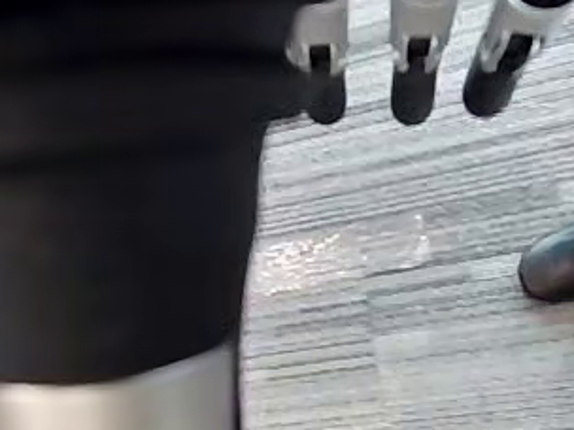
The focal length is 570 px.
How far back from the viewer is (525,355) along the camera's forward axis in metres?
0.511

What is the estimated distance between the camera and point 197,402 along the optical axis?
0.204 feet

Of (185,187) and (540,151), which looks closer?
(185,187)

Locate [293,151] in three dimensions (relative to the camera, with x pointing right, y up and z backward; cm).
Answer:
(0.8, 6.8, -61.9)

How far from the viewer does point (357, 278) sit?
57.3 centimetres

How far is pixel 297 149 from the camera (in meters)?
0.617

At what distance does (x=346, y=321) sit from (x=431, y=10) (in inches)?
17.90

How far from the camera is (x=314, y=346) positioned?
1.892 ft

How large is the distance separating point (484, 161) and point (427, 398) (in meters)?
0.240

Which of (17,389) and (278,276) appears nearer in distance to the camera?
(17,389)

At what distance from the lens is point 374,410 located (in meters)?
0.546

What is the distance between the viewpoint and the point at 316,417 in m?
0.565

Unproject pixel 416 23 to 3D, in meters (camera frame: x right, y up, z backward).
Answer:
(0.035, 0.051, -0.153)

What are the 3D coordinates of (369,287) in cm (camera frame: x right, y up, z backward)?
(8.3, -7.4, -56.8)

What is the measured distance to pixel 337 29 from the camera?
0.157 m

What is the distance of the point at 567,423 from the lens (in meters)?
0.491

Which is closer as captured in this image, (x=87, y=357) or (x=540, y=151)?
(x=87, y=357)

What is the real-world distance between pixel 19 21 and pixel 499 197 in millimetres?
545

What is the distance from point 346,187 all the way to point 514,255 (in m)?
0.181

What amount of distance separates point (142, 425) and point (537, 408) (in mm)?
529
